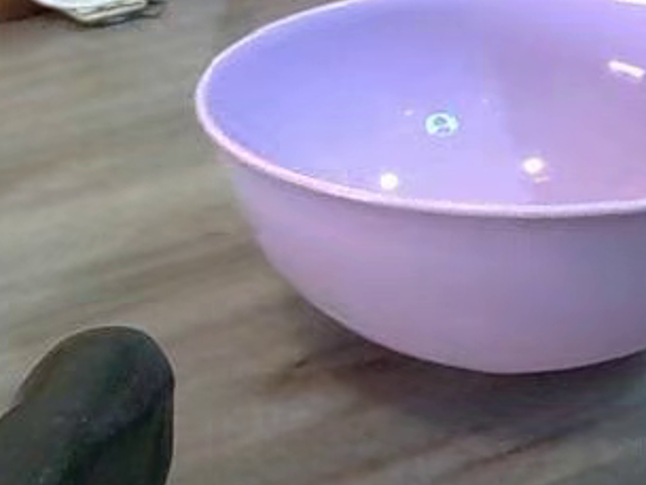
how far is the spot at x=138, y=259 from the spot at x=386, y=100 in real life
Around 8.8cm.
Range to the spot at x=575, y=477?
Around 17.0cm.
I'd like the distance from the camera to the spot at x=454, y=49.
Around 25.4cm.
